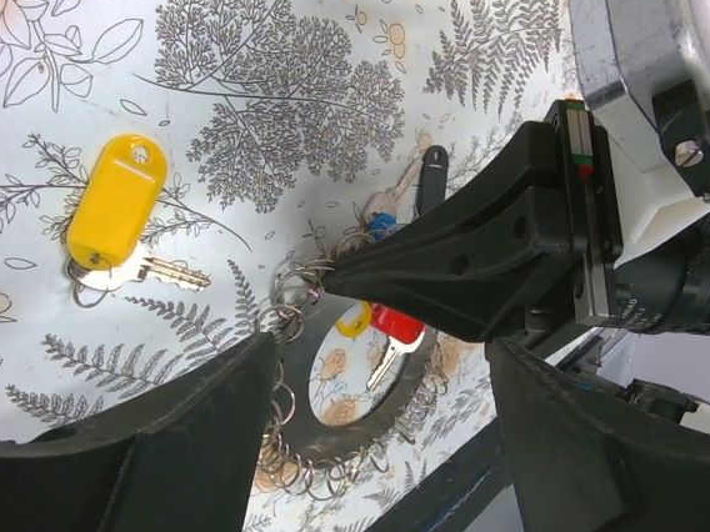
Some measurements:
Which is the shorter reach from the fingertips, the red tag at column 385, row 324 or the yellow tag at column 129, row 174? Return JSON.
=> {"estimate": "yellow tag"}
